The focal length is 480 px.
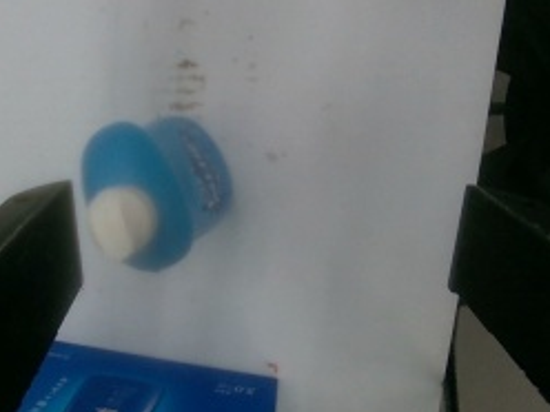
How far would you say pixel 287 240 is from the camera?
41.4 centimetres

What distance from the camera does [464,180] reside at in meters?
0.400

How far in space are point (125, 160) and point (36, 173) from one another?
22.6 cm

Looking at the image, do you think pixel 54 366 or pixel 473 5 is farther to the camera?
pixel 54 366

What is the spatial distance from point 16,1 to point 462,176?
40.2cm

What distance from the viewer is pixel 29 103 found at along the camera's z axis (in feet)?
1.321

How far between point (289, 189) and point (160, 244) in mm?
186

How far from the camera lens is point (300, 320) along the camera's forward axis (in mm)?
426

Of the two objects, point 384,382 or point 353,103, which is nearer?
point 353,103

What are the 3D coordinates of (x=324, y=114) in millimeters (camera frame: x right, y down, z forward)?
(39, -75, 394)

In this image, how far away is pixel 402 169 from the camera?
1.311 ft

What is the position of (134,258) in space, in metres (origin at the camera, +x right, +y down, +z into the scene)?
(-0.067, 0.025, 0.222)

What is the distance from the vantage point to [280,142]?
400 mm

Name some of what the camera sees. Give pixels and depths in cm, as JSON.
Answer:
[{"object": "cap", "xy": [118, 222], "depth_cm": 21.4}, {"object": "bottle", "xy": [174, 187], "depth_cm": 24.9}]

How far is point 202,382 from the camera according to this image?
1.350 feet

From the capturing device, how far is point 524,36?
488 mm

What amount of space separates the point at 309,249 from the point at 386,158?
98mm

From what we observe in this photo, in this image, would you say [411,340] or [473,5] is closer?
[473,5]
